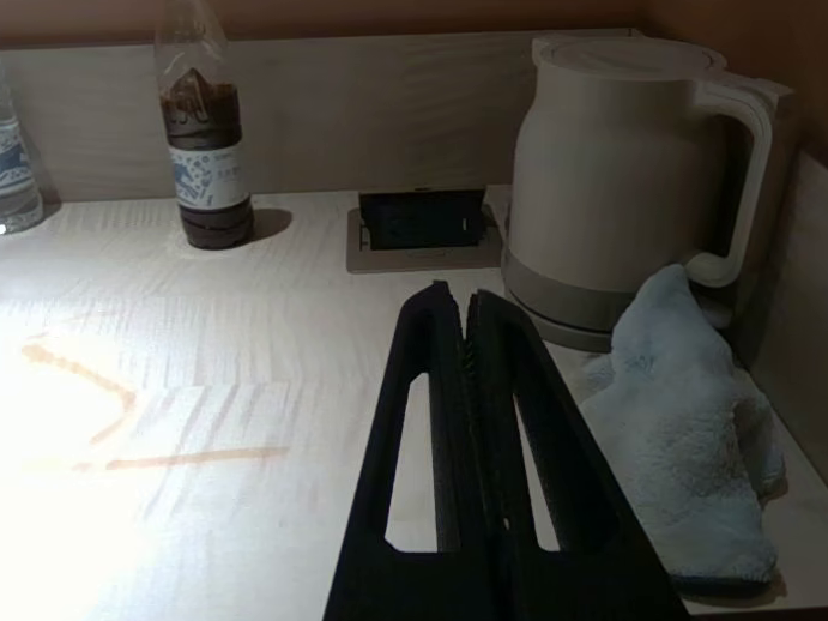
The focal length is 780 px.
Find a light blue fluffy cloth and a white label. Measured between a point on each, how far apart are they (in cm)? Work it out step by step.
Light blue fluffy cloth: at (678, 415), depth ≈ 37.2 cm
White label: at (210, 185), depth ≈ 64.0 cm
Difference across the image ≈ 33.9 cm
Depth difference = 64.0 - 37.2 = 26.8 cm
Total distance = √(difference across the image² + depth difference²) = √(33.9² + 26.8²) = 43.2 cm
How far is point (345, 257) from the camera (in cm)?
65.3
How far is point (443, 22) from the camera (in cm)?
69.8
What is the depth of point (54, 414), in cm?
48.8
